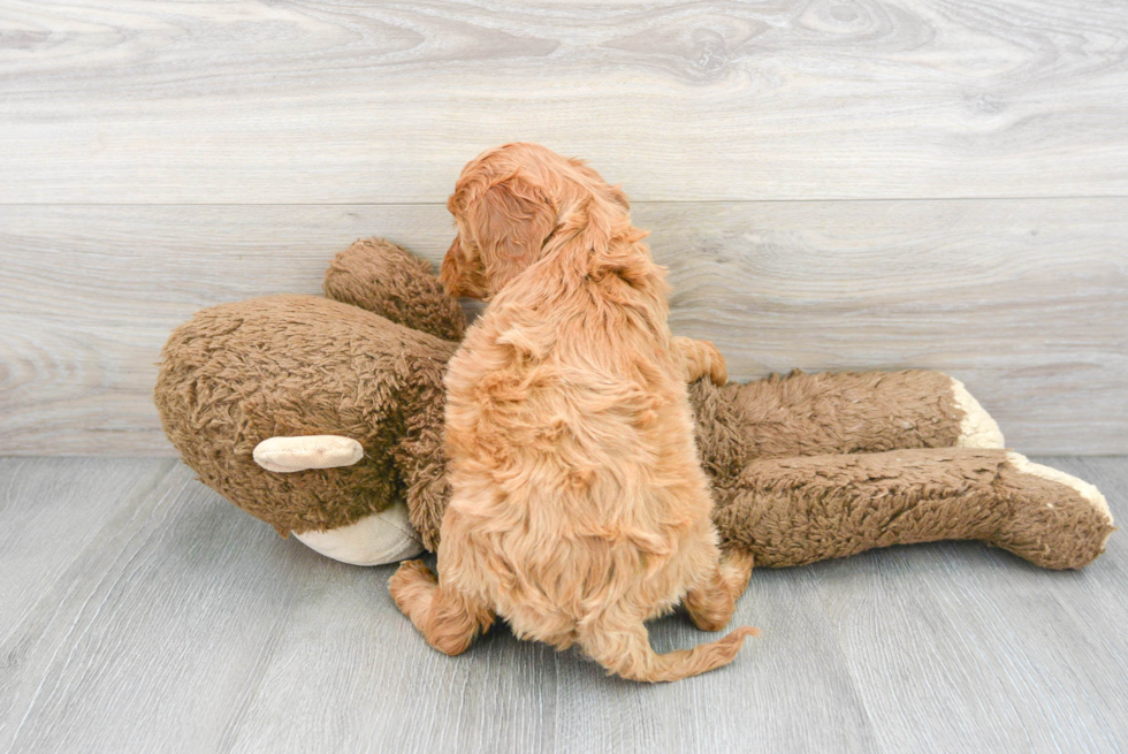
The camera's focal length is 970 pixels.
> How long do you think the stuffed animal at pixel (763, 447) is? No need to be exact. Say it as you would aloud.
Twenty-eight inches.
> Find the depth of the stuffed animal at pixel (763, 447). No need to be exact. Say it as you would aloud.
Thirty inches.
